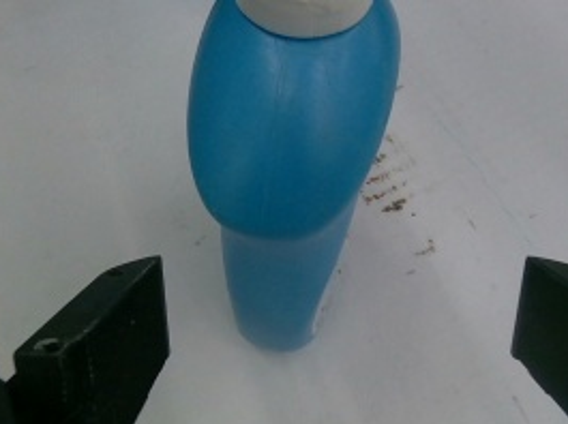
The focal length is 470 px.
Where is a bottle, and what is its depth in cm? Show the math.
Location: (290, 183)
Edges: (190, 159), (365, 179)
Size in pixels = sqrt((365 - 190)**2 + (179 - 159)**2) = 176 px
Physical size ~ 4.4 cm
Distance = focal length * physical size / size in pixels = 470 * 4.4 / 176 = 11.8 cm
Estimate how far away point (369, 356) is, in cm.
24.7
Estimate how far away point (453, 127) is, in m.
0.310
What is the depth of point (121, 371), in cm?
7.8
